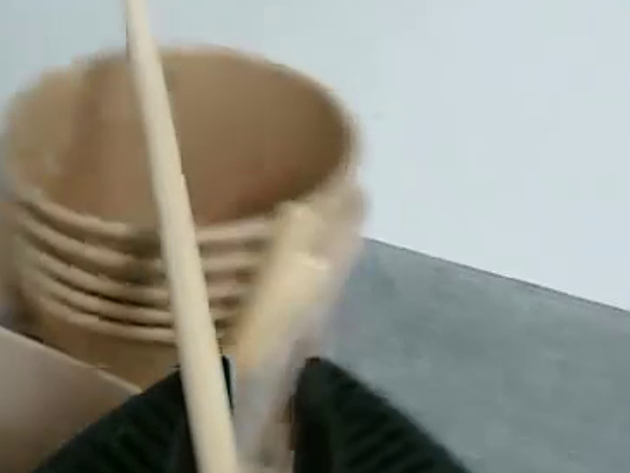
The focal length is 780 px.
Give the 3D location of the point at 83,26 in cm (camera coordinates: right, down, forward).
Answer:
(-13.3, -12.1, 44.3)

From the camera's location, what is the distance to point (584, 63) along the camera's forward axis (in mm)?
382

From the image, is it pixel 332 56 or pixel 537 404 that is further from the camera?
pixel 332 56

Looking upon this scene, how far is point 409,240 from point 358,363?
0.367ft

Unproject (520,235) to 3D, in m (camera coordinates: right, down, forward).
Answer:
(0.114, -0.001, 0.436)

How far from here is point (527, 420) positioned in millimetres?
352

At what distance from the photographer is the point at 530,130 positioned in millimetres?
405

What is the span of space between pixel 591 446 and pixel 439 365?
7.3 cm

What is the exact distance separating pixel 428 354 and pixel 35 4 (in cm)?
29.6

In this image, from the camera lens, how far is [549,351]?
0.394 m

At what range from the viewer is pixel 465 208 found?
0.437 metres

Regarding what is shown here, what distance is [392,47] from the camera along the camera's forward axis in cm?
40.2

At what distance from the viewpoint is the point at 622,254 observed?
427 mm

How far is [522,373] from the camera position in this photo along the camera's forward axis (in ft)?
1.237

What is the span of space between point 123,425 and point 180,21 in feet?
1.159

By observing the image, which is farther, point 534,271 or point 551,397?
point 534,271

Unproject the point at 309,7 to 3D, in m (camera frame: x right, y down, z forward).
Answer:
(-0.003, -0.118, 0.402)

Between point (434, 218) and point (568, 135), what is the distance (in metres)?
0.085

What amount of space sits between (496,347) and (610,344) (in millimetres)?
63

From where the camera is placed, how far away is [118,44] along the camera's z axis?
44.2 cm
